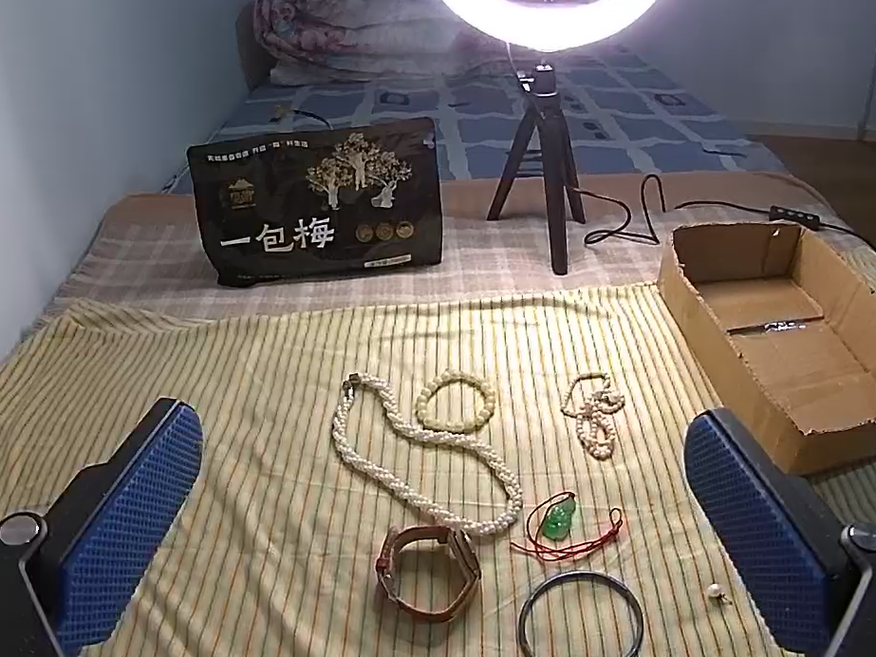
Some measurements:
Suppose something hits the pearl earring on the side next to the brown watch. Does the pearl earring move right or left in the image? right
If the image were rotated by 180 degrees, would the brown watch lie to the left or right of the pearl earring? right
